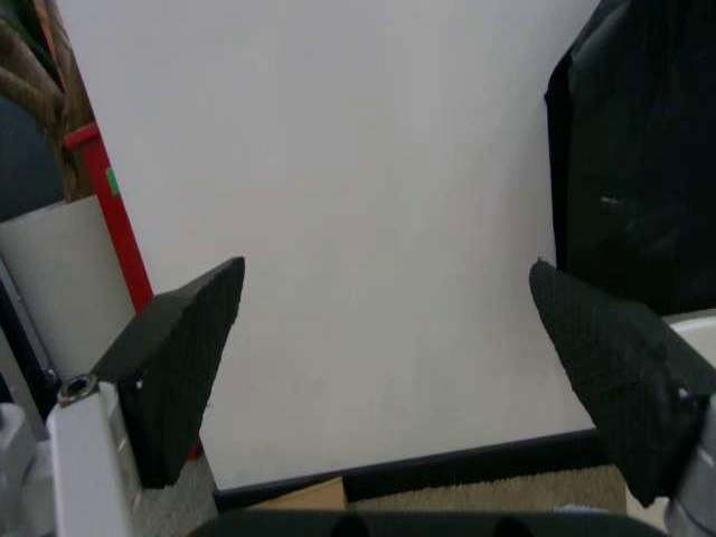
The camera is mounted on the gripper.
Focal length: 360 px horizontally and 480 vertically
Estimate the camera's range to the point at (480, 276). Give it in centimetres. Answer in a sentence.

The point at (480, 276) has a depth from the camera of 54.6 cm.

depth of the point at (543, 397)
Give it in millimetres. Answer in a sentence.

The distance between the lens and the point at (543, 397) is 586 mm.

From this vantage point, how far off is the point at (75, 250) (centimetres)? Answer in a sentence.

The point at (75, 250) has a depth from the camera of 80.0 cm.

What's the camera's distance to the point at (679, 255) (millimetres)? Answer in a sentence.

The camera sees the point at (679, 255) at a depth of 476 mm.

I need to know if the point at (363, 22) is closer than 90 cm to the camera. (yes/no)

Yes

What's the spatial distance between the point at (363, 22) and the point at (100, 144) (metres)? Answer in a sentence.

From the point at (363, 22) to the point at (100, 144) it is 0.553 m.

